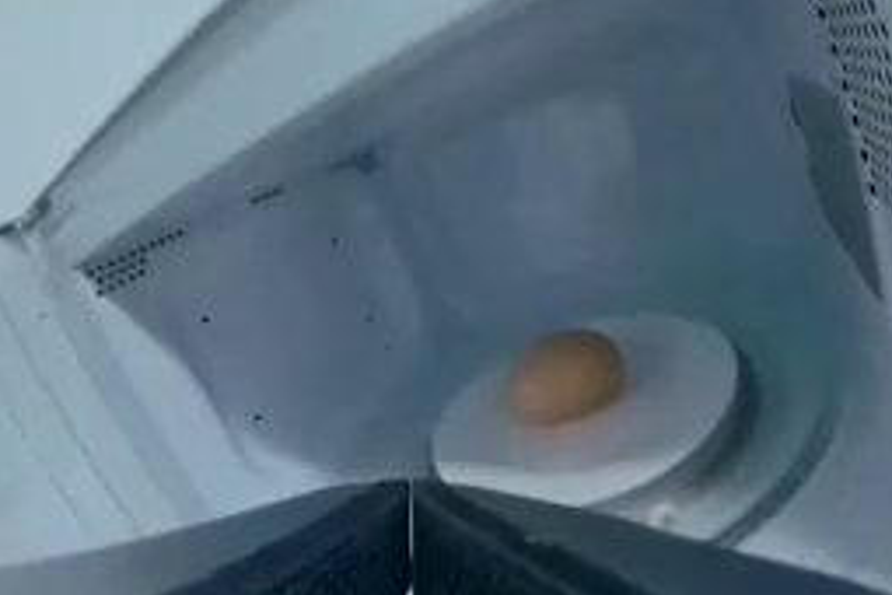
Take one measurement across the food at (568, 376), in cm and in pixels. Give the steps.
True size ~ 5.2 cm
Edge pixels: (510, 396), (619, 359)
Size in the image = sqrt((619 - 510)**2 + (396 - 359)**2) = 115 px
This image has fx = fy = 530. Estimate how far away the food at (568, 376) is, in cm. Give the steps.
Depth = focal length * true size / size in the image = 530 * 5.2 / 115 = 24.0 cm
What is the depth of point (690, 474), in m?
0.181
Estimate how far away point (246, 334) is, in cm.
28.7
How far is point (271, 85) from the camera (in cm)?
12.2
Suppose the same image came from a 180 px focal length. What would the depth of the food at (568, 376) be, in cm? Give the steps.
Depth = focal length * true size / size in the image = 180 * 5.2 / 115 = 8.1 cm
